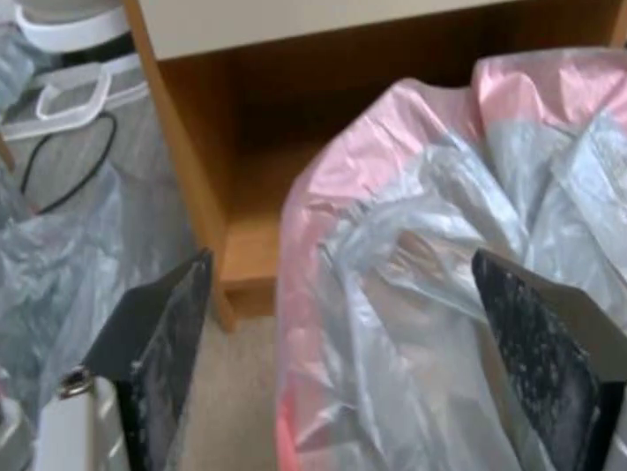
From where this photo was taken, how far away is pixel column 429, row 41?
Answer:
About 65.6 centimeters from the camera.
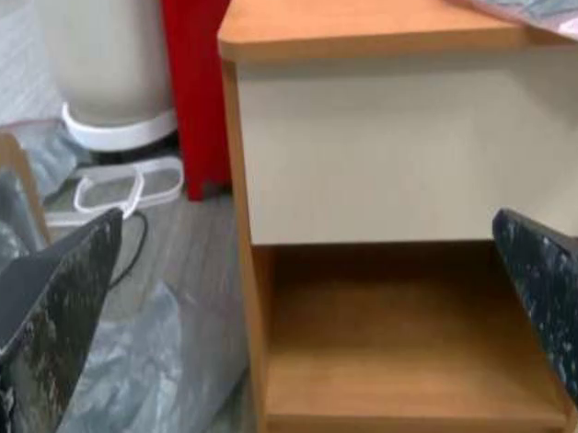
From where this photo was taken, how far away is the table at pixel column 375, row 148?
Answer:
About 40.2 centimeters from the camera.
